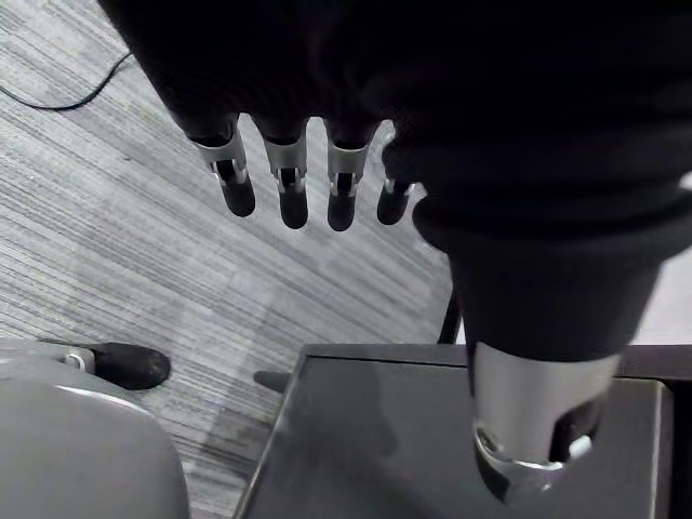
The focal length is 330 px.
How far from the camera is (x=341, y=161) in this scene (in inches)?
5.05

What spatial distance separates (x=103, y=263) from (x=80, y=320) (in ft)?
0.304

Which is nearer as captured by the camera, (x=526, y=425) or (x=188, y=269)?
(x=526, y=425)

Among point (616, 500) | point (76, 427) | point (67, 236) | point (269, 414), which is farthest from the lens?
point (269, 414)

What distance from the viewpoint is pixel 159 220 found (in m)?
0.560

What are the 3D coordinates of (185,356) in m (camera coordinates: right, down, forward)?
(-0.288, 0.145, 0.549)

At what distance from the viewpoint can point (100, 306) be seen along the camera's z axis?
502 mm

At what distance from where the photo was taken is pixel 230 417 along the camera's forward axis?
0.572m

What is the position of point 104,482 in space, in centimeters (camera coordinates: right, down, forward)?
(-7.5, 6.3, 9.5)

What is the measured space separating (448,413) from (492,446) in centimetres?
14.7

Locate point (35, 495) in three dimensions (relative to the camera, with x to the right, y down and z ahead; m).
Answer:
(-0.083, 0.058, 0.081)

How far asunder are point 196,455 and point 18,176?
51.8 centimetres

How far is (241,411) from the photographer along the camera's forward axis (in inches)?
22.99

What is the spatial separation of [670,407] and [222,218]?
0.635m

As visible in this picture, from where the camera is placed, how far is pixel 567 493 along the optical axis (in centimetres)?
13.4

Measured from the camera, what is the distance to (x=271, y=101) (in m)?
0.066

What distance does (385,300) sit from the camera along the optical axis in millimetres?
776

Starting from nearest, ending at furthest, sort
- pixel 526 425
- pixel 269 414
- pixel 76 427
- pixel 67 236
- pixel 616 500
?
pixel 526 425
pixel 76 427
pixel 616 500
pixel 67 236
pixel 269 414

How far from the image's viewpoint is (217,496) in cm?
54.7

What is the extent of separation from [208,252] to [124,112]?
0.276 meters

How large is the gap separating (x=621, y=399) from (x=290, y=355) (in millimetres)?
575

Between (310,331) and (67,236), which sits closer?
(67,236)

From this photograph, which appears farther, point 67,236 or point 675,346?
point 67,236
